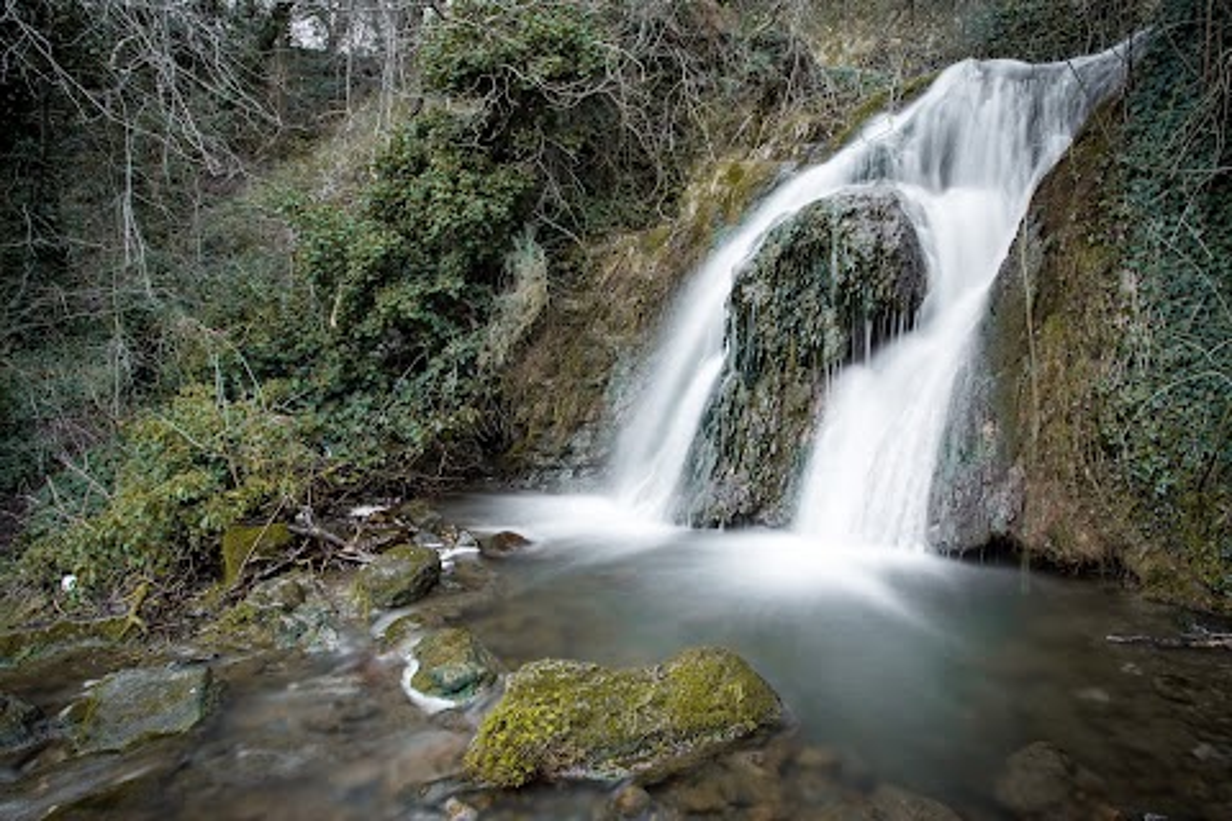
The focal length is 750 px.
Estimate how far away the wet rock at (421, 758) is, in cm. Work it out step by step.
Opposite edges: (384, 773), (468, 742)
Actual size: about 35.0 cm
Apparent size = sqrt((468 - 384)^2 + (773 - 742)^2) = 90 px
Distance = focal length * actual size / apparent size = 750 * 35.0 / 90 = 291.7 cm
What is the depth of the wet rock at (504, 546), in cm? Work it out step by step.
Opposite edges: (480, 553), (528, 538)
Actual size: about 36.4 cm
Apparent size = sqrt((528 - 480)^2 + (553 - 538)^2) = 50 px
Distance = focal length * actual size / apparent size = 750 * 36.4 / 50 = 546.0 cm
